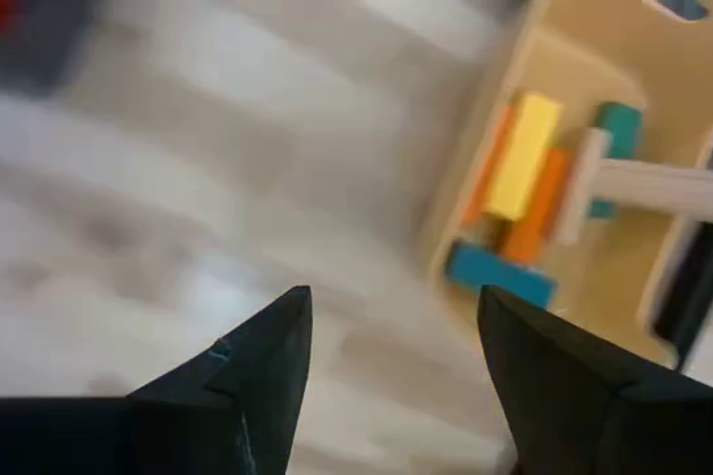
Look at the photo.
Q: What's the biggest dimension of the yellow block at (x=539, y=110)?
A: approximately 69 millimeters
